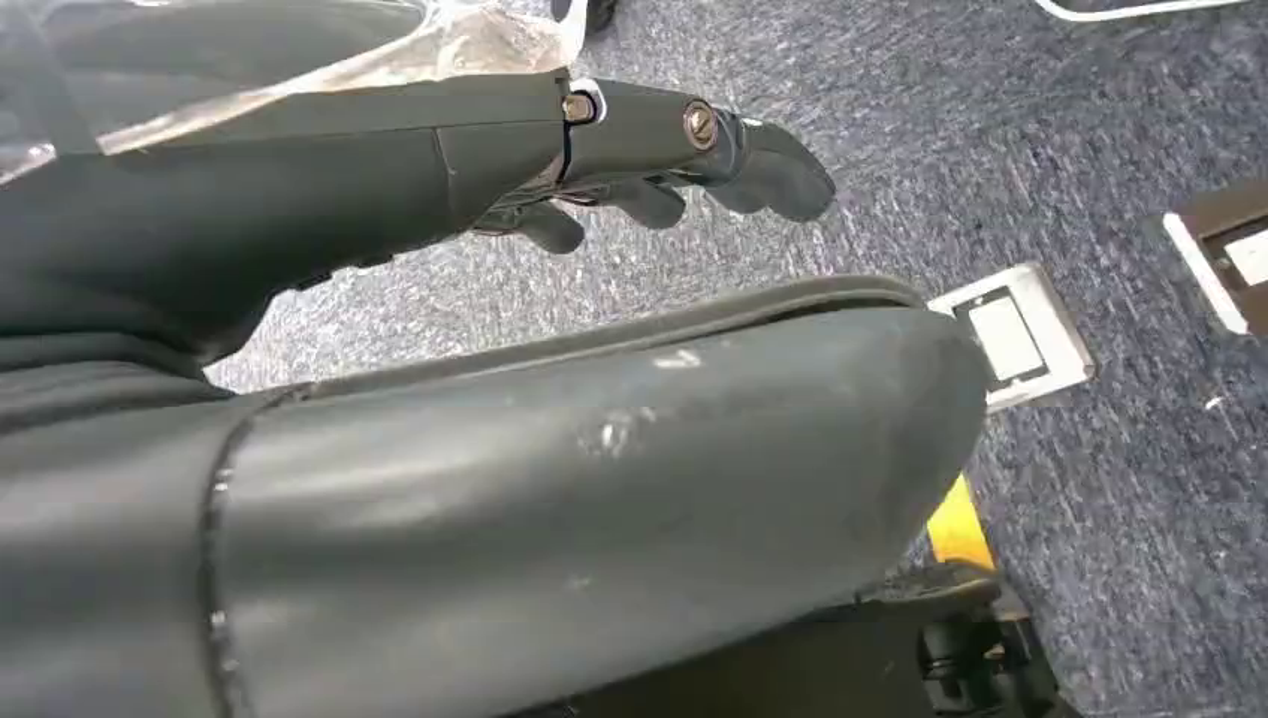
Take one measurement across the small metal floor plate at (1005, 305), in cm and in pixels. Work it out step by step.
True size ≈ 12.4 cm
Edge pixels: (982, 280), (1044, 393)
Size in the image = √((1044 − 982)² + (393 − 280)²) = 129 px
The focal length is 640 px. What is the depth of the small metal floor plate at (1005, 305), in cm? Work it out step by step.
Depth = focal length × true size / size in the image = 640 × 12.4 / 129 = 61.5 cm
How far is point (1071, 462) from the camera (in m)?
0.563
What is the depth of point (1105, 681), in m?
0.516
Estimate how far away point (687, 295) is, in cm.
79.5
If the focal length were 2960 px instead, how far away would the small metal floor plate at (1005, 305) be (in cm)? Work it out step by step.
Depth = focal length × true size / size in the image = 2960 × 12.4 / 129 = 284.5 cm
